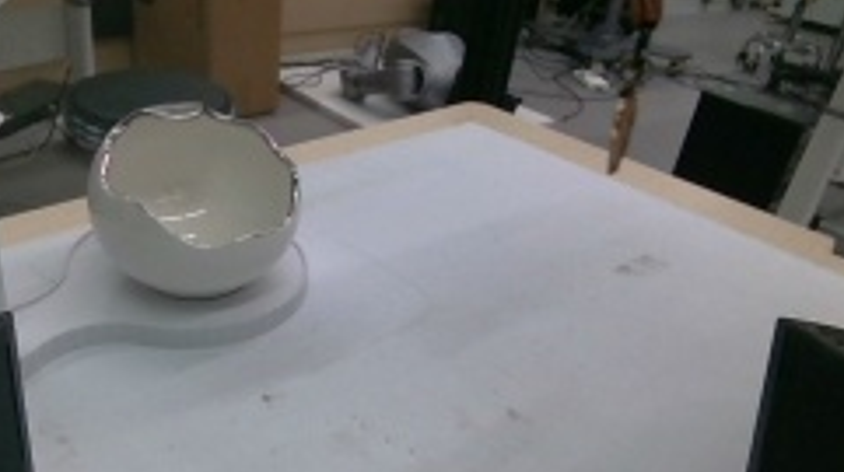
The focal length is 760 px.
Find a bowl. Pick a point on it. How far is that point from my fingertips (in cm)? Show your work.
Where the fingertips would meet: pixel (377, 354), depth ~ 11.4 cm
Bowl: pixel (194, 190), depth ~ 53.4 cm
Ahead = object depth - fingertip depth = 53.4 - 11.4 = 42.0 cm
Right of the fingertips ~ -9.3 cm
Down from the fingertips ~ -8.7 cm
Straight-line distance = sqrt(ahead**2 + right**2 + down**2) = sqrt(42.0**2 + (-9.3)**2 + (-8.7)**2) = 43.9 cm
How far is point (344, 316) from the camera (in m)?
0.528
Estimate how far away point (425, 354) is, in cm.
49.9
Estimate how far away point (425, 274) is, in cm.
58.5
